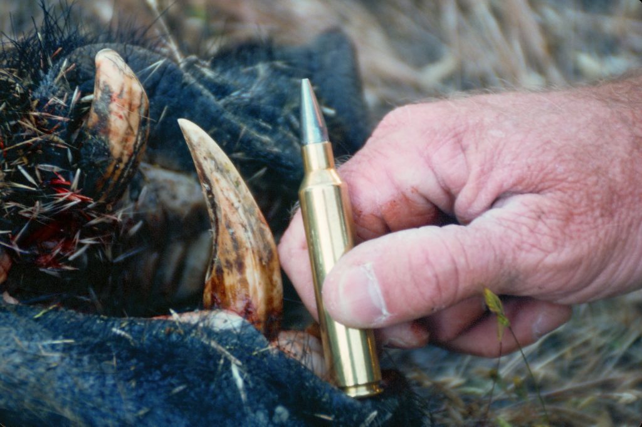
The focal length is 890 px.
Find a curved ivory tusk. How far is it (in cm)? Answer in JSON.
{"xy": [236, 240], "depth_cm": 22.3}
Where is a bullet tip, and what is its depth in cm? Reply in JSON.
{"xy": [311, 116], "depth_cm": 22.8}
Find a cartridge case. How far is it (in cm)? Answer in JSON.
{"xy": [323, 257], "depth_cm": 22.4}
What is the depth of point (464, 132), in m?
0.245
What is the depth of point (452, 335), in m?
0.260
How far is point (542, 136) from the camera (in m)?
0.237
